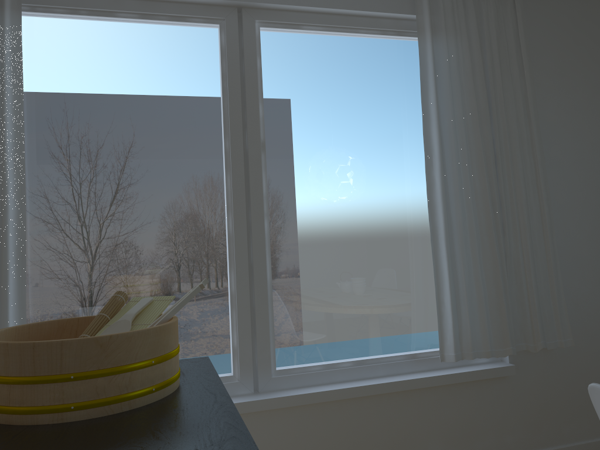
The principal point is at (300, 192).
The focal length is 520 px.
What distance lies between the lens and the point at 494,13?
2.93m

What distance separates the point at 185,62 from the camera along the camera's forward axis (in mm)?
2585

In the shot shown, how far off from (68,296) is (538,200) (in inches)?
96.8

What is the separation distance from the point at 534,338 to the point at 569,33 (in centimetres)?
184

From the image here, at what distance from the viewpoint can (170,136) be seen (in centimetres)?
252

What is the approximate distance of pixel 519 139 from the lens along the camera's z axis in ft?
9.42

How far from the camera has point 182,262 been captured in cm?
247

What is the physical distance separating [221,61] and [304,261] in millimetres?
1094

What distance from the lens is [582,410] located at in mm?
2868

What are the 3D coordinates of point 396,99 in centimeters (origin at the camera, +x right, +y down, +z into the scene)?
(54, -51, 288)

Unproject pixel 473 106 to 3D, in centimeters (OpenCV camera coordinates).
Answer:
(94, -46, 280)

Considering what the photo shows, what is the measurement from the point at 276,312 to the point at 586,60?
2.41 metres

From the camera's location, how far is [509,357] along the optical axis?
278 centimetres

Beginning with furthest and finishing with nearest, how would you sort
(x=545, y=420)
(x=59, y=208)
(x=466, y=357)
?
(x=545, y=420) > (x=466, y=357) > (x=59, y=208)

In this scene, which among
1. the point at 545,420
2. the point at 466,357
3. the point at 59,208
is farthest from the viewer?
the point at 545,420

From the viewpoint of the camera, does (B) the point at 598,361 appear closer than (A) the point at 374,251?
No

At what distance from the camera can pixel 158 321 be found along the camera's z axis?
43.5 inches

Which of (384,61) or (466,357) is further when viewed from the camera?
(384,61)

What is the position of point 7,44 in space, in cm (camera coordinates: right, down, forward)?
(-126, -64, 223)

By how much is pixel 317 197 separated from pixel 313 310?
0.57 metres

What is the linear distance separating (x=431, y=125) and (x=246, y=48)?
1052 millimetres

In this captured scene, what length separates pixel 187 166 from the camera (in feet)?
8.30

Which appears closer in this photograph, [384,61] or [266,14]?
[266,14]
